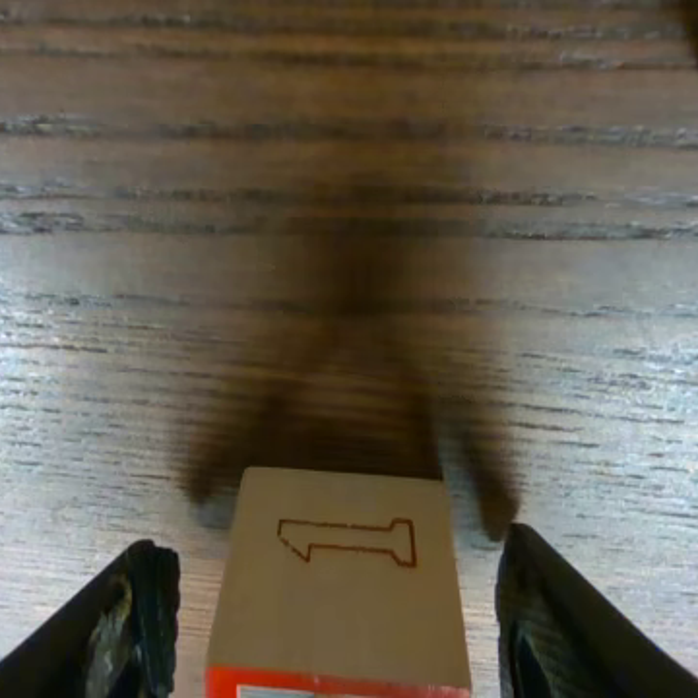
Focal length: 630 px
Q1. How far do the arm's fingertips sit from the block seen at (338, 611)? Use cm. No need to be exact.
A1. 2 centimetres

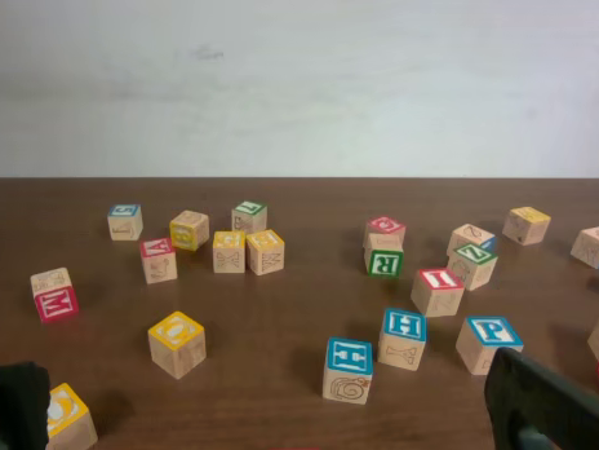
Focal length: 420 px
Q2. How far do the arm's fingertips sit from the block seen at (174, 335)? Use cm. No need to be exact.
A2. 22 centimetres

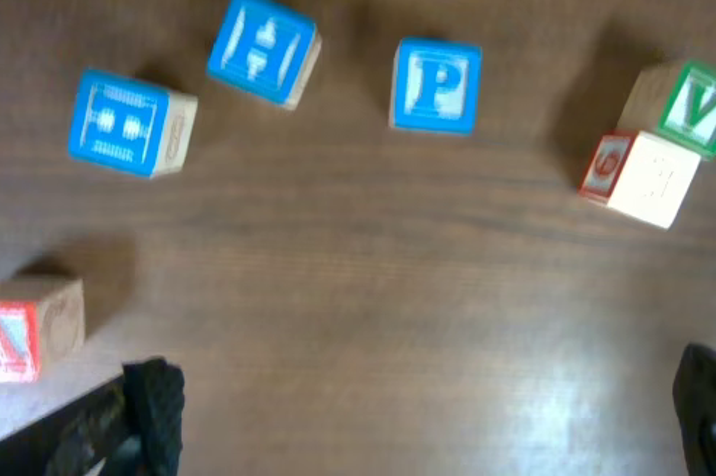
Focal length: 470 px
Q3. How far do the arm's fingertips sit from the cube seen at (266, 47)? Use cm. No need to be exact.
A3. 13 centimetres

